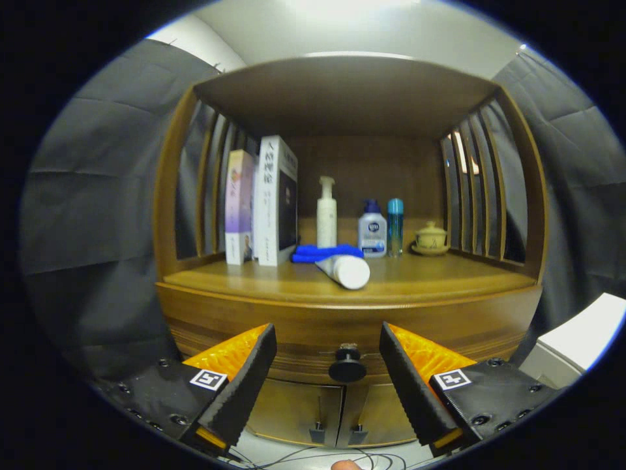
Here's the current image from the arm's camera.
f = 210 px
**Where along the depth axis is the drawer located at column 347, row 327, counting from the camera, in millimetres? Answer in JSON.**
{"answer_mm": 197}

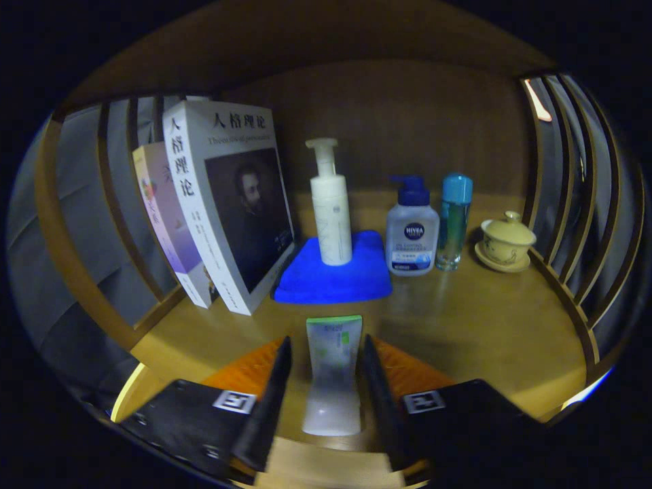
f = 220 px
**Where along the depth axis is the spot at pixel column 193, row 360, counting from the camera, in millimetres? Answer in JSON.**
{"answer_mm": 172}

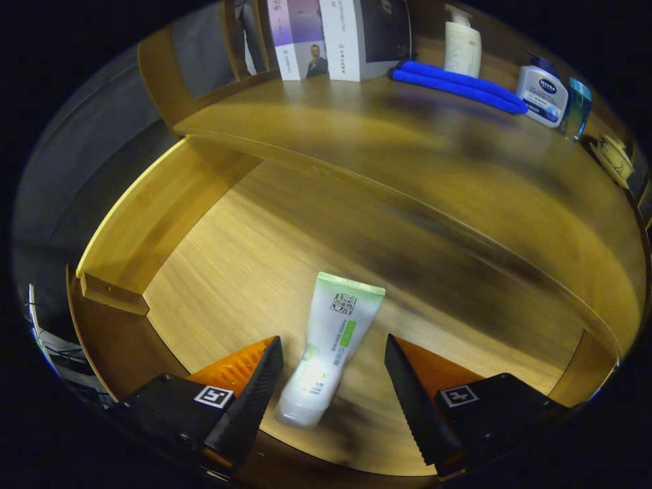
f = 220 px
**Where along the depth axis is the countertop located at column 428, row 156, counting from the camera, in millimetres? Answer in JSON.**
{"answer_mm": 87}

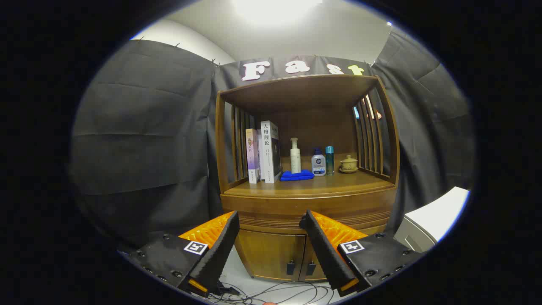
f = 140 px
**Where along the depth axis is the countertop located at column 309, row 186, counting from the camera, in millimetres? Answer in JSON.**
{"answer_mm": 426}

